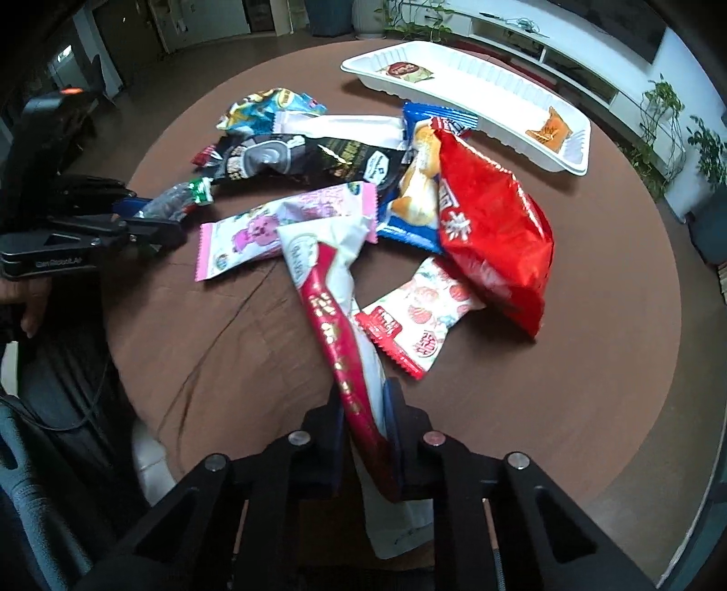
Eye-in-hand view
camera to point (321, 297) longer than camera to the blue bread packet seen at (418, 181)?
no
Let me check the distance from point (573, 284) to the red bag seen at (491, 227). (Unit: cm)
8.5
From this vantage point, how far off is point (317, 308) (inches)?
4.2
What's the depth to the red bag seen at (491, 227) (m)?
0.120
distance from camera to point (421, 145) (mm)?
139
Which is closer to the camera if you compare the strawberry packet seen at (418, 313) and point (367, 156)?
strawberry packet seen at (418, 313)
